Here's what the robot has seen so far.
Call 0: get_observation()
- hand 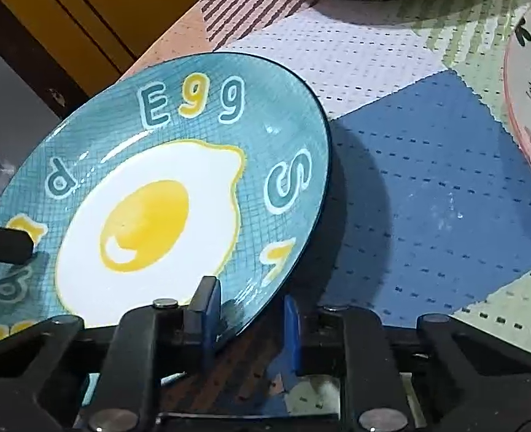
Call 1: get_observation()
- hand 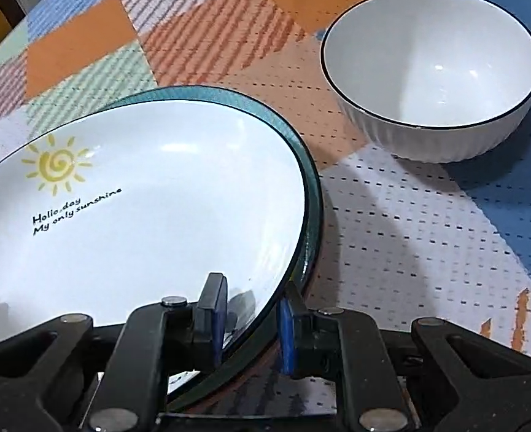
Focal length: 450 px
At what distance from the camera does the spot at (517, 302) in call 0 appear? 144 mm.
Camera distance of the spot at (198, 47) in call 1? 366 mm.
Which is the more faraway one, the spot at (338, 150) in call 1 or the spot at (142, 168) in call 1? The spot at (338, 150) in call 1.
